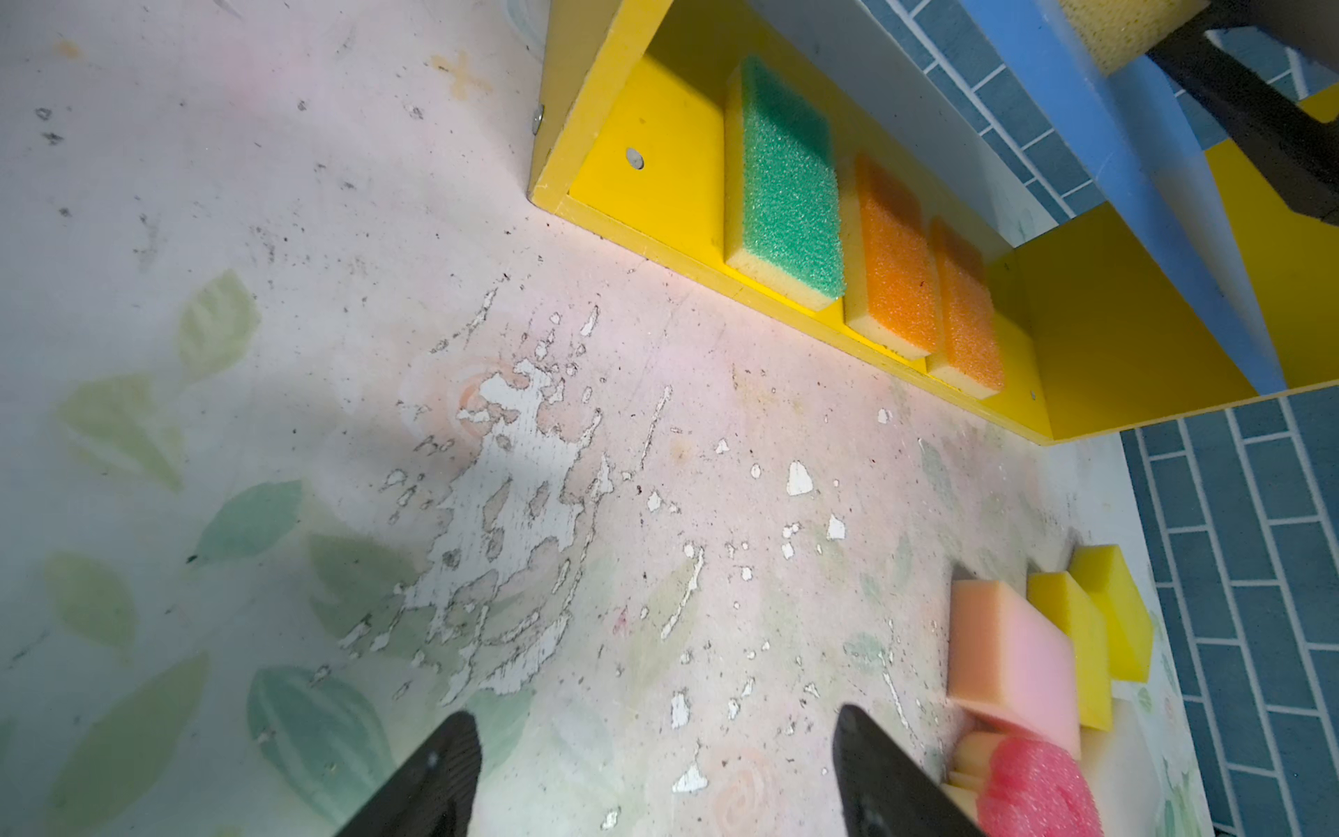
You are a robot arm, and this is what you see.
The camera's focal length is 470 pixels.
Input: If the photo were a map with north at the top, would the outer orange sponge located at (969, 367) be south of the yellow sponge located at (1057, 597)?
Output: no
Input: Which sideways nudge to the green-topped sponge located at (783, 216) is the risky one with the yellow sponge located at (1057, 597) nearby, right or left from the camera's view?
Output: right
Input: Going left to right through the image, is the green-topped sponge located at (783, 216) the first of the green-topped sponge located at (783, 216) and the yellow sponge located at (1057, 597) you would count?
Output: yes
Input: If the image is revealed gradually from the bottom up, which of the green-topped sponge located at (783, 216) or the yellow sponge located at (1057, 597) appears last?
Output: the green-topped sponge
Input: With y measured downward from the top of the image, whose center has the lower y number, the green-topped sponge located at (783, 216) or the outer orange sponge located at (969, 367)?
Output: the green-topped sponge
